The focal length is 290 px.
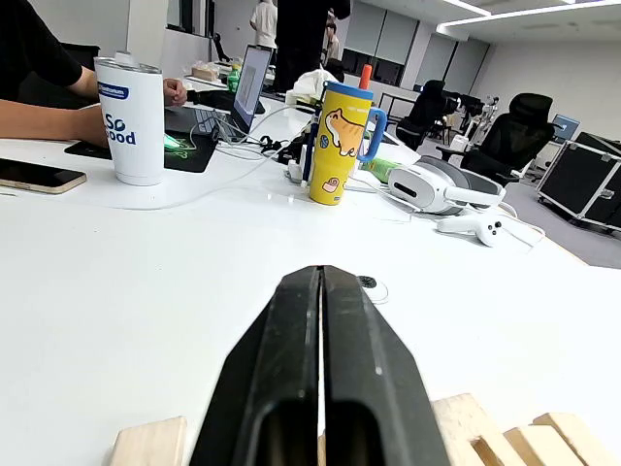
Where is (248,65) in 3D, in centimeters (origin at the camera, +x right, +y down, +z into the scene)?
(-20.9, -58.0, 90.8)

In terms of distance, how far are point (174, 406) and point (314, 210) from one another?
40.9 centimetres

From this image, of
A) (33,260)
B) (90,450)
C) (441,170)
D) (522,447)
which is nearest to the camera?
(90,450)

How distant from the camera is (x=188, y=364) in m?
0.24

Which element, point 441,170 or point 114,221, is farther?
point 441,170

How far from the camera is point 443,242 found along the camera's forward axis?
1.835 ft

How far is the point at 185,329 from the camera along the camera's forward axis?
265 mm

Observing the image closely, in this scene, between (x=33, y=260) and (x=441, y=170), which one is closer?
(x=33, y=260)

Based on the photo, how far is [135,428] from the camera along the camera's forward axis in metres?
0.17

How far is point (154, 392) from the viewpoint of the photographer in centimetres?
21.3

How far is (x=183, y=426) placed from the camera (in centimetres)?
18.2

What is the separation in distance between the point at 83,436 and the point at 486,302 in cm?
44.8

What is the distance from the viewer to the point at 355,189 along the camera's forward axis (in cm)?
70.8

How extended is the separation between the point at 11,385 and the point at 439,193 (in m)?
0.66

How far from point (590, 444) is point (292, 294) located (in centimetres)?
31.2

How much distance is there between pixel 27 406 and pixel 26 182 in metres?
0.36

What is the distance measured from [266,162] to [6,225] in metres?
0.51

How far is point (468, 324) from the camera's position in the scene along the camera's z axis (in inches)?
14.21

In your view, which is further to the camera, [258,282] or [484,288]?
[484,288]

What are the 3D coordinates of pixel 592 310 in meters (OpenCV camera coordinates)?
(0.430, 0.088, 0.456)

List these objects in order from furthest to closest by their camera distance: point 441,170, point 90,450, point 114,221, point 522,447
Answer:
1. point 441,170
2. point 114,221
3. point 522,447
4. point 90,450

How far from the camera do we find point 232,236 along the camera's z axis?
41.4 cm

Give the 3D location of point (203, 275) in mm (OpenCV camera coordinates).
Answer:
(-128, 24, 332)
